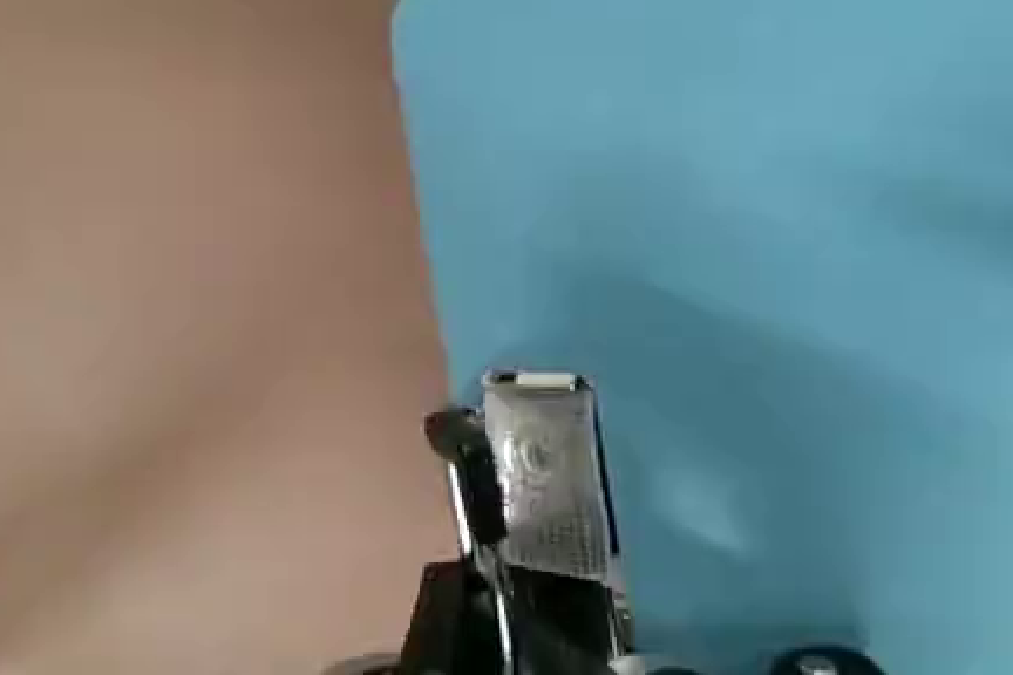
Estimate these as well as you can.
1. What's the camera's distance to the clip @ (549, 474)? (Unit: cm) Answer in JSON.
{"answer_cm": 12.6}
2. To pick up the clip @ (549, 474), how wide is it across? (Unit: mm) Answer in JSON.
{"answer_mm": 15}
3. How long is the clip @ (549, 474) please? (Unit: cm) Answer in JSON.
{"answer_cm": 2.8}
